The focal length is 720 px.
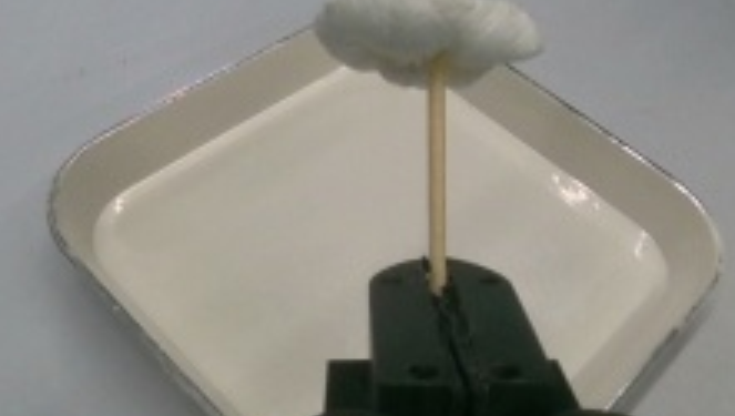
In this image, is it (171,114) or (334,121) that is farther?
(334,121)

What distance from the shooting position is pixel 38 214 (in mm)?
210

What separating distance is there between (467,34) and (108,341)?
0.13 m

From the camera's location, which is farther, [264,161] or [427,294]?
[264,161]

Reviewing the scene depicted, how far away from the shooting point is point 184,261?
0.666 ft

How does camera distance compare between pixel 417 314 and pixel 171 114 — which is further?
pixel 171 114

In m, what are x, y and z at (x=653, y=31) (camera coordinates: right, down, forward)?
(0.117, -0.072, 0.306)

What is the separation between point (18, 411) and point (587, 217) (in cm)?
17.2

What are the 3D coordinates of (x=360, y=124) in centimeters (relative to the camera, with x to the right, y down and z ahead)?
(-0.2, -2.7, 24.6)

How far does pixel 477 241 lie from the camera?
0.721 feet

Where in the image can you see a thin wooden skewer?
(437, 131)

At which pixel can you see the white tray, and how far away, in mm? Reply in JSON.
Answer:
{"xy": [154, 281], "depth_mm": 197}

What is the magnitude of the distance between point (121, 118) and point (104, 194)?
1.53 inches

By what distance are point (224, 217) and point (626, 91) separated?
0.528 feet

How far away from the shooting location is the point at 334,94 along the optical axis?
25.4 cm

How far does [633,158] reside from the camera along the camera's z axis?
0.23m

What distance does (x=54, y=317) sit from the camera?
18.9 cm

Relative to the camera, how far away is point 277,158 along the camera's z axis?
23.2 cm

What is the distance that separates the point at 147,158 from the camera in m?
0.22
